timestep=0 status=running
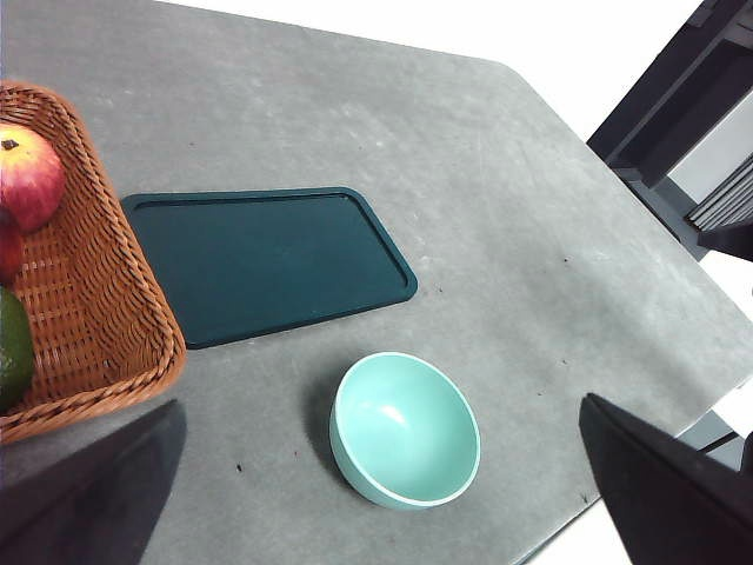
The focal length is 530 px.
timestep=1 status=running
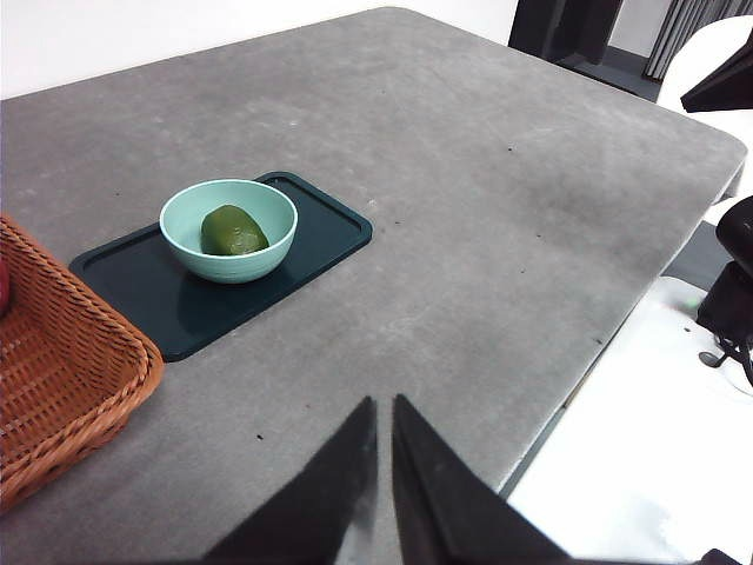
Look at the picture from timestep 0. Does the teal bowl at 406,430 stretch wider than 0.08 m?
yes
